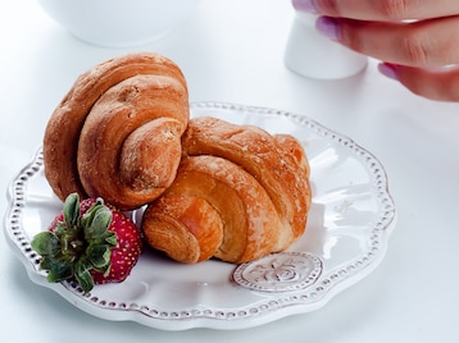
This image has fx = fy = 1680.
pixel [41, 201] distance to camera: 659 millimeters
camera depth of the croissant @ [231, 195]: 640 millimeters
the croissant @ [231, 195] → the red strawberry @ [89, 243] length: 59 millimeters
the white egg cup @ [303, 26] range from camera: 772 millimeters
deeper of pixel [408, 169] and the red strawberry: pixel [408, 169]
